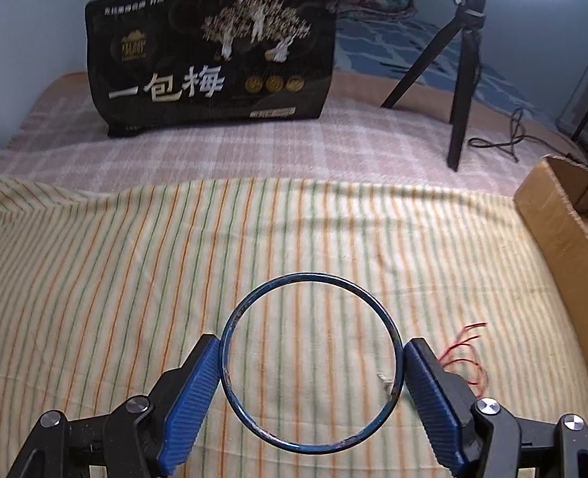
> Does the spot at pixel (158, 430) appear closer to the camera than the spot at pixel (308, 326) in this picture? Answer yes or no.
Yes.
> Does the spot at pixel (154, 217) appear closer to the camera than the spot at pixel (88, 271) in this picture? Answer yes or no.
No.
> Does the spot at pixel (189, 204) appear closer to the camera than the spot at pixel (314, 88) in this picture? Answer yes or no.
Yes.
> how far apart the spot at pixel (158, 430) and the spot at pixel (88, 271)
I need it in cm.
Measured point to point, the spot at pixel (158, 430) and the spot at pixel (88, 271) are 15.8 cm apart.
